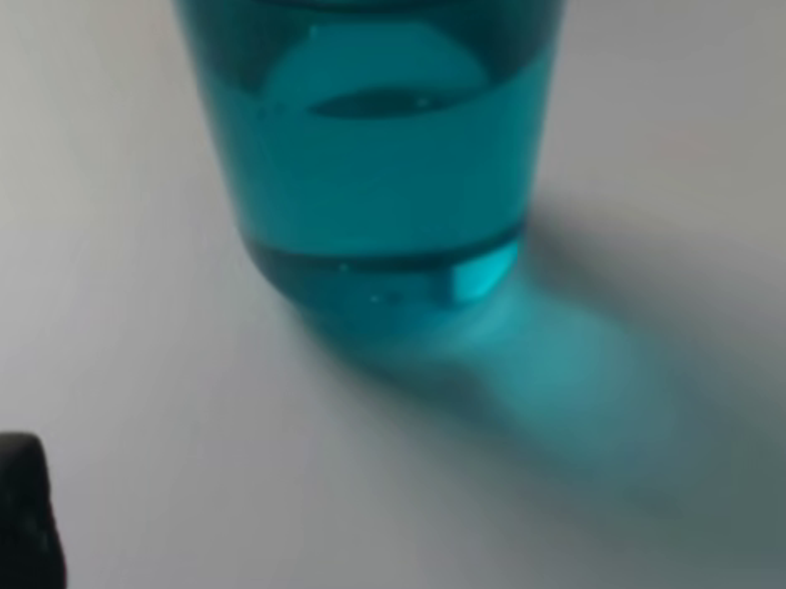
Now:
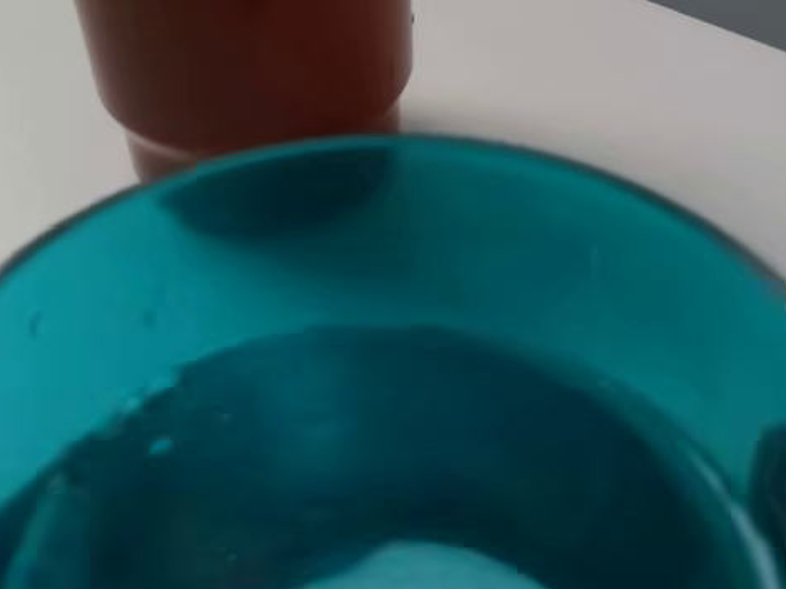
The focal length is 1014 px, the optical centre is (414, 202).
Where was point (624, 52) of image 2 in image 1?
out of view
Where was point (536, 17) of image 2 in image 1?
out of view
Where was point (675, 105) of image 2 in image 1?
out of view
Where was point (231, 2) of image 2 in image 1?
out of view
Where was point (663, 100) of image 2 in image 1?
out of view
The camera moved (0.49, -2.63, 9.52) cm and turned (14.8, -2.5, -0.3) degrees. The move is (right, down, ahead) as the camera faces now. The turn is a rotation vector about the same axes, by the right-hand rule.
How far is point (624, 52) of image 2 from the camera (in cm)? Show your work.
In image 1: out of view, so can't triangulate
Depth ≈ 30.9 cm
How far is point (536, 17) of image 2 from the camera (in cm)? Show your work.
In image 1: out of view, so can't triangulate
Depth ≈ 32.7 cm
